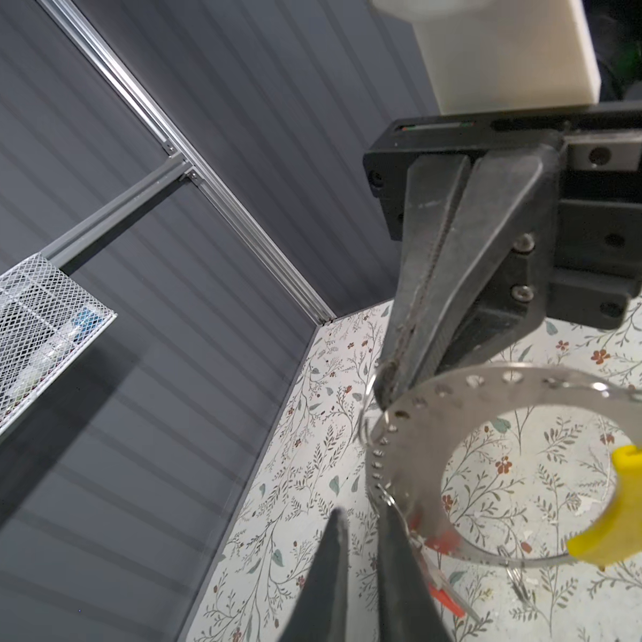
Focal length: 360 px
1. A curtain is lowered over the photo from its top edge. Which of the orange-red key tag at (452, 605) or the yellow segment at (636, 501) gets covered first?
the yellow segment
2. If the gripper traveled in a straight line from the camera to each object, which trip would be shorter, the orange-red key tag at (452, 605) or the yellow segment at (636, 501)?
the yellow segment
